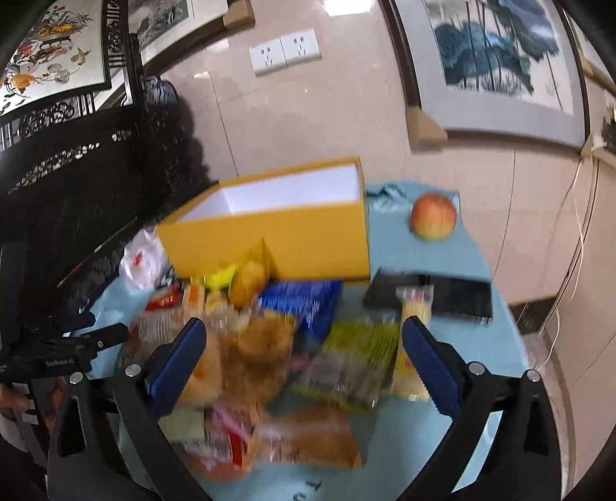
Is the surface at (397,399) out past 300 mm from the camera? no
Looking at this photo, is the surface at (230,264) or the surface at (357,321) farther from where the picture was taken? surface at (230,264)
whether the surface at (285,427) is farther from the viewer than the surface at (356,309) no
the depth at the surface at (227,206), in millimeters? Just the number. 534
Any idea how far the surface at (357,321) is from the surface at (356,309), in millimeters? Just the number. 19
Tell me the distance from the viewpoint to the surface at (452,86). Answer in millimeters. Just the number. 353
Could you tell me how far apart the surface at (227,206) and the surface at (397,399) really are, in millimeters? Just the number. 511
